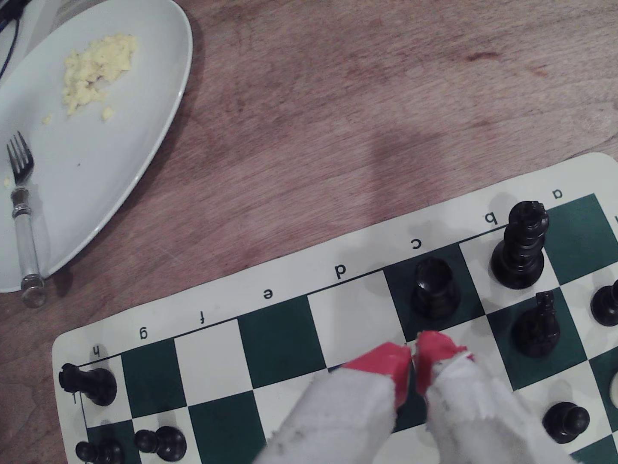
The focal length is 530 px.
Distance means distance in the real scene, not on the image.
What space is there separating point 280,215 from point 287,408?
0.323ft

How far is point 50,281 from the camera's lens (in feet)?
0.996

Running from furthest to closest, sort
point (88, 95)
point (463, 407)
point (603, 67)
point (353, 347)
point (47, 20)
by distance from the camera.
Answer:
point (47, 20) → point (88, 95) → point (603, 67) → point (353, 347) → point (463, 407)

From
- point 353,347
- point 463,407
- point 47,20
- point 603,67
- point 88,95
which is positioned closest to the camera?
point 463,407

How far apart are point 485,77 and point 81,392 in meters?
0.282

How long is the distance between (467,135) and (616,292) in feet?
0.386

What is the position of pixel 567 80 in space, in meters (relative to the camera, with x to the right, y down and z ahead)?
(0.145, -0.089, 0.263)

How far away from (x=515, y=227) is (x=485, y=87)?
12.1 centimetres

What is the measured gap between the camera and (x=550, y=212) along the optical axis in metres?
0.233

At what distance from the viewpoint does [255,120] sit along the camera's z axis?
12.02 inches

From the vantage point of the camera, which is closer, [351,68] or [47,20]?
[351,68]

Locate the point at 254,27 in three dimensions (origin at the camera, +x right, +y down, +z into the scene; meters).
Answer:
(-0.042, -0.143, 0.344)

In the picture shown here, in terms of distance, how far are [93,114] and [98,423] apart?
0.702 feet

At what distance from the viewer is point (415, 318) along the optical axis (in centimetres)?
23.1

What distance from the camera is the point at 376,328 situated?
234mm

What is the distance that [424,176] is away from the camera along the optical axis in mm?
260

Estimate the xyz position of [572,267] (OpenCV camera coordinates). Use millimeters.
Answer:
(120, 16, 219)

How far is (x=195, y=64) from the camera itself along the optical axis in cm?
34.3

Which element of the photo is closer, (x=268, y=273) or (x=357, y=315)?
(x=357, y=315)

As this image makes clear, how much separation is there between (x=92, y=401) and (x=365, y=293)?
0.162 metres

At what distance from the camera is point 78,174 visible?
1.053ft

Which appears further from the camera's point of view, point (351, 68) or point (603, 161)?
point (351, 68)

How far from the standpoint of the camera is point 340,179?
0.273 meters
